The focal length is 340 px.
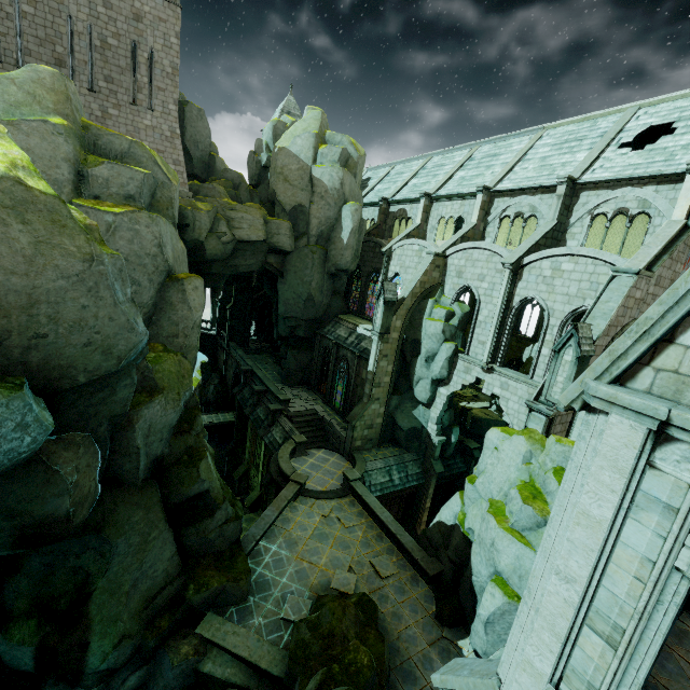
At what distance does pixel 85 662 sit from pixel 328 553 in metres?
9.56

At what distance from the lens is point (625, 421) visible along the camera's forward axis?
13.5ft

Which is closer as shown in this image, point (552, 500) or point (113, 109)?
point (552, 500)

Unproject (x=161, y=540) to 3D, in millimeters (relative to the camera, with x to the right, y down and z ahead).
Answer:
(-6777, 7214, 12719)

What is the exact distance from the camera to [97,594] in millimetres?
11148

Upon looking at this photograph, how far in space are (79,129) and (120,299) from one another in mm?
10595

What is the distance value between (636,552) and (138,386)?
45.8 feet

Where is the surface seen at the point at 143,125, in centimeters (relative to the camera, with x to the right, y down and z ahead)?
(-1341, -1464, 2302)

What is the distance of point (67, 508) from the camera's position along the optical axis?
908cm

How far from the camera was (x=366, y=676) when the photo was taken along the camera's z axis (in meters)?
9.45

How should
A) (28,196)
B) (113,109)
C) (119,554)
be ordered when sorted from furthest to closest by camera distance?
(113,109)
(119,554)
(28,196)

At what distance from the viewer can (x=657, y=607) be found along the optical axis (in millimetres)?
4113

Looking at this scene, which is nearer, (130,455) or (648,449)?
(648,449)

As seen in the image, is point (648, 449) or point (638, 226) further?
point (638, 226)

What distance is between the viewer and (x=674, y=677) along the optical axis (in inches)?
285

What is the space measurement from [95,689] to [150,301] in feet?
45.2

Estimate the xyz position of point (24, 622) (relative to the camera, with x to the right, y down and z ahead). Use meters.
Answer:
(-9.62, 8.33, 10.35)

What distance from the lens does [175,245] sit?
659 inches

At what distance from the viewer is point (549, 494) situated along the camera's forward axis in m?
12.5

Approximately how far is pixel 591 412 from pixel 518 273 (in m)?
17.5

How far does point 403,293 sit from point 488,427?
1635cm

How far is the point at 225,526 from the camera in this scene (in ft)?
49.0

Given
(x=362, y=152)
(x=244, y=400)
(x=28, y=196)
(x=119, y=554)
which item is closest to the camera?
(x=28, y=196)
